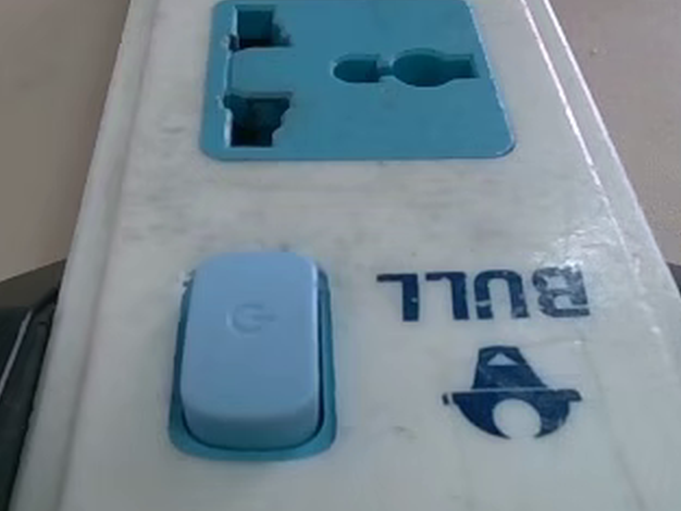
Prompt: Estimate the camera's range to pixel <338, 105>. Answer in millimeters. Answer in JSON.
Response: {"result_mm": 92}

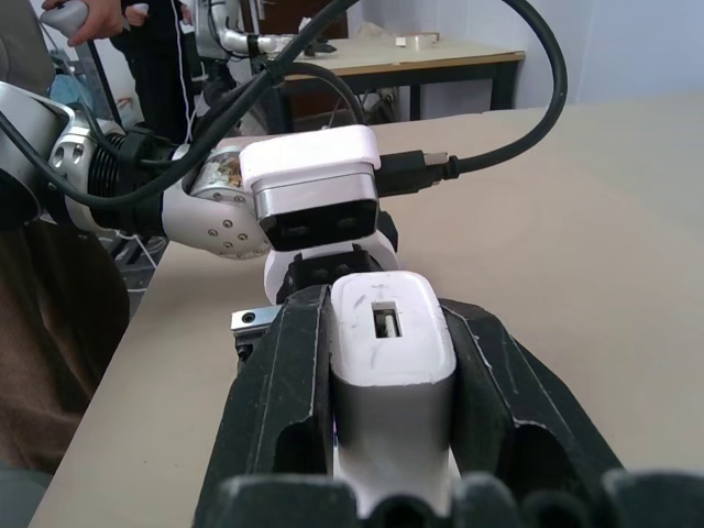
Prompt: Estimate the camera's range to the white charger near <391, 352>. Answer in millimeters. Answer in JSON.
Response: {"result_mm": 76}

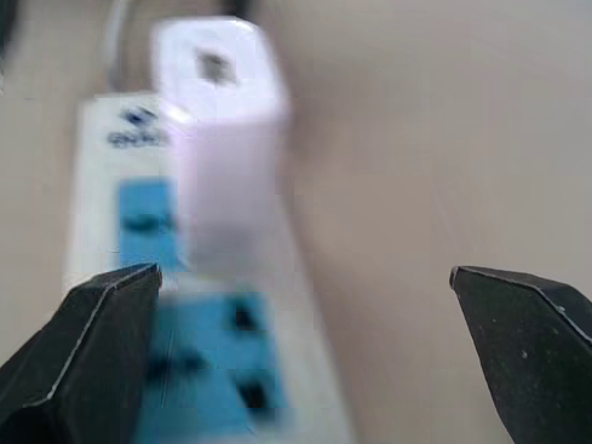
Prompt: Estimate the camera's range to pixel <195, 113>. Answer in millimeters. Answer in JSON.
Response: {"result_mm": 102}

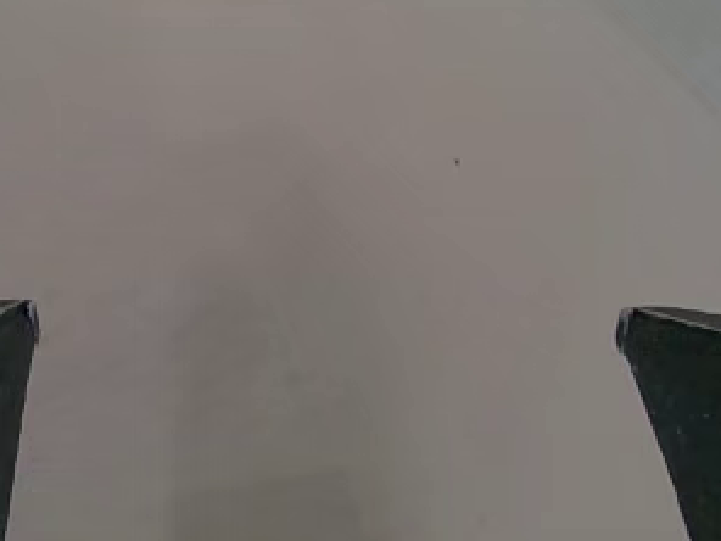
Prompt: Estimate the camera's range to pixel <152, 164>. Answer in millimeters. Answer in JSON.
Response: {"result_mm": 252}

